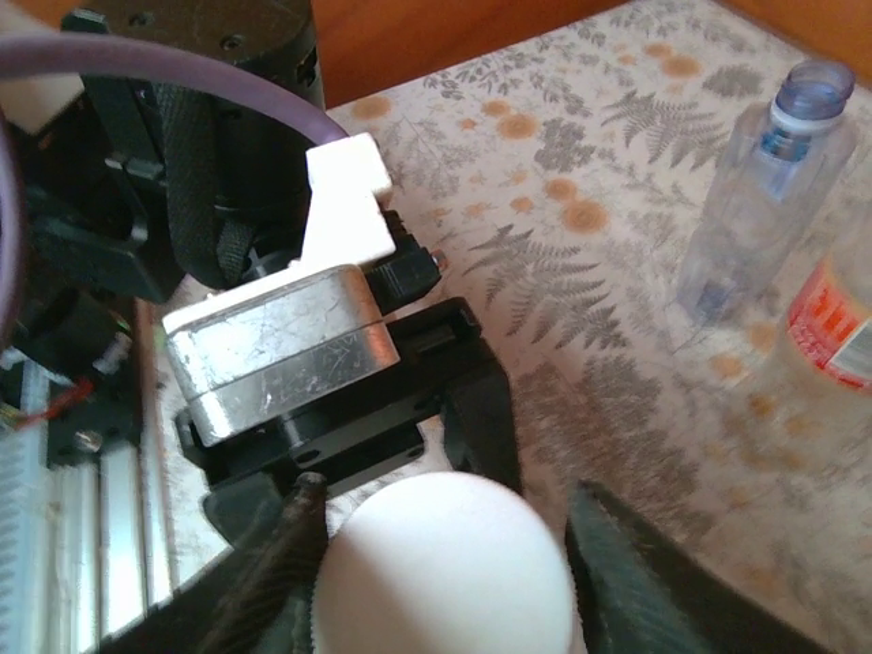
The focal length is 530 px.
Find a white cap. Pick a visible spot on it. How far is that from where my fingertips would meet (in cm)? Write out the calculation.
Where the fingertips would meet: at (449, 509), depth ≈ 9.6 cm
White cap: at (443, 566), depth ≈ 7.9 cm
Forward = object depth − fingertip depth = 7.9 − 9.6 = -1.7 cm
Right of the fingertips ≈ -0.1 cm
Down from the fingertips ≈ 0.3 cm
Straight-line distance = √(forward² + right² + down²) = √((-1.7)² + (-0.1)² + 0.3²) = 1.7 cm
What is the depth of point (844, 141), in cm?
26.4
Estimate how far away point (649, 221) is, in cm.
45.3
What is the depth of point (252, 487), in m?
0.153
